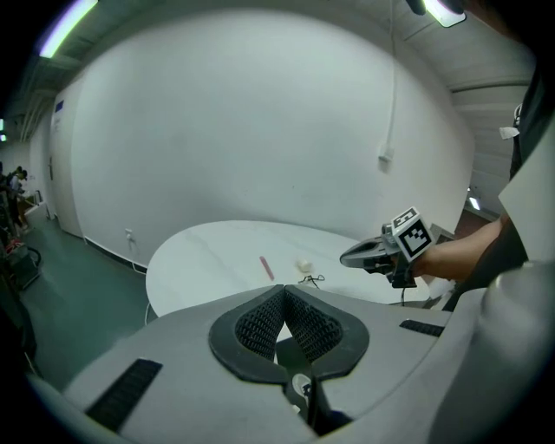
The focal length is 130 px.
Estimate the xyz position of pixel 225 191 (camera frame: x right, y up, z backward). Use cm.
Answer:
(-30.5, 17.0, -69.4)

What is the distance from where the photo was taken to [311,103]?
547mm

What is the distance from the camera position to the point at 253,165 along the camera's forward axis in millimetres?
656

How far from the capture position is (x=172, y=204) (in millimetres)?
691

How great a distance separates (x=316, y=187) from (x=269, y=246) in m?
0.441

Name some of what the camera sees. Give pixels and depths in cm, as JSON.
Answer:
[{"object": "stick", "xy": [267, 269], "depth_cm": 39.6}]

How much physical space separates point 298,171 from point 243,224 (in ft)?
1.338

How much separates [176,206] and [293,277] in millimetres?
811

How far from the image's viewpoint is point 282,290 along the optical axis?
0.101 m

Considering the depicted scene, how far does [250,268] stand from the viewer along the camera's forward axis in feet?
1.254

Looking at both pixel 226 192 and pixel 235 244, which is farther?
pixel 226 192

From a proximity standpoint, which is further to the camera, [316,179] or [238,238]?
[316,179]

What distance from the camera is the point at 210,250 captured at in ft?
1.339

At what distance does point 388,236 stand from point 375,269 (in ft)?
0.256

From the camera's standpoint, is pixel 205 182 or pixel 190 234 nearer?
pixel 190 234

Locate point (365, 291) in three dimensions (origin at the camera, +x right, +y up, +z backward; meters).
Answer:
(0.291, -0.242, -0.371)

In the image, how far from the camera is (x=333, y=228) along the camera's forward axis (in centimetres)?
82.7

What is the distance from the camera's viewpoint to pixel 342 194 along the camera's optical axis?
2.448ft
